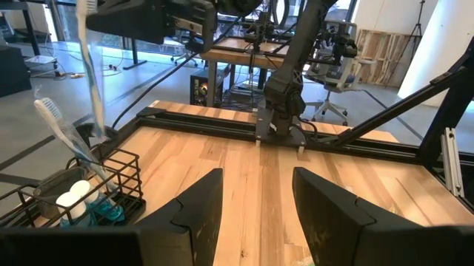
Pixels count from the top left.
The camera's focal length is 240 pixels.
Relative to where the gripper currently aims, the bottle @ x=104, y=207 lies 0.180 meters to the left and 0.134 meters down.
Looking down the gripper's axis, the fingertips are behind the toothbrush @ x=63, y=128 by 0.169 meters.
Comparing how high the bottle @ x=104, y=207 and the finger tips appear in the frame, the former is lower.
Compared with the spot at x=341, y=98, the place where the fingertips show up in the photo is lower.
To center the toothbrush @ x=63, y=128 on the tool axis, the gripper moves 0.218 meters to the left and 0.033 meters down.
